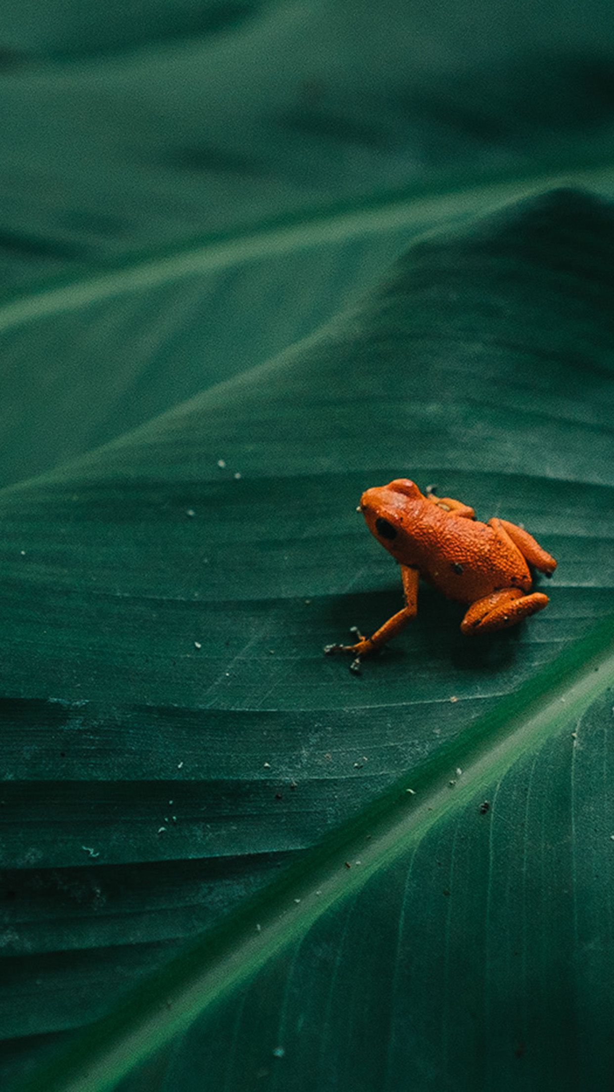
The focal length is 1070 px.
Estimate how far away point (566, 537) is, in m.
0.101
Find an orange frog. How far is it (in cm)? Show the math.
Position in the image: (449, 562)
Endpoints: (357, 509), (548, 599)
Size in pixels = sqrt((548 - 357)^2 + (599 - 509)^2) = 211 px
Physical size ≈ 1.9 cm
Distance = focal length * physical size / size in pixels = 1070 * 1.9 / 211 = 9.6 cm
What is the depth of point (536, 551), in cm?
9.8
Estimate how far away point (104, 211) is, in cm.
12.6
